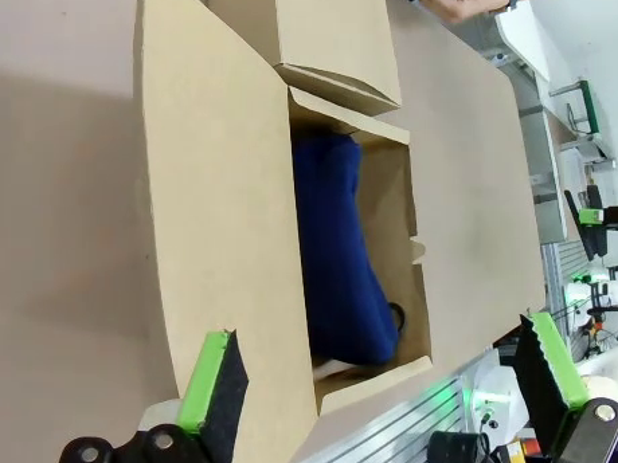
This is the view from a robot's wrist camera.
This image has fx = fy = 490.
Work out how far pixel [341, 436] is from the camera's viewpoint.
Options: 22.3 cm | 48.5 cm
48.5 cm

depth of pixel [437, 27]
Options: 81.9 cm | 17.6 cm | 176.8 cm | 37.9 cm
81.9 cm

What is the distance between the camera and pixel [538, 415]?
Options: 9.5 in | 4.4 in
4.4 in

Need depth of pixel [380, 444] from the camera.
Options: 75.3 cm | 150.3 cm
75.3 cm

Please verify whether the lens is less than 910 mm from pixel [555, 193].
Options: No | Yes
No

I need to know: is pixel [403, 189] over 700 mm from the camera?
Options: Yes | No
No

